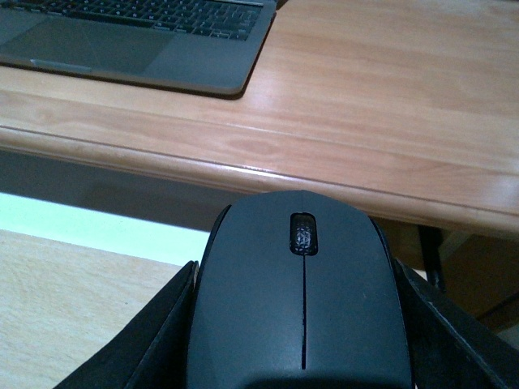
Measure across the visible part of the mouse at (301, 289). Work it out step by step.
Real size ≈ 5.3 cm
Opposite edges: (195, 289), (396, 289)
Size in the image = 396 - 195 = 201 px
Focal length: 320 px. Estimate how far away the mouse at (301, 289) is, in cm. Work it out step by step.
Distance = focal length * real size / size in the image = 320 * 5.3 / 201 = 8.4 cm
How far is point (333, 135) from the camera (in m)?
0.209
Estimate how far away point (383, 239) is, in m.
0.099
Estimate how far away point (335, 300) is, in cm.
8.0
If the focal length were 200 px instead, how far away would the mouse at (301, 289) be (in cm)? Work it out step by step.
Distance = focal length * real size / size in the image = 200 * 5.3 / 201 = 5.3 cm
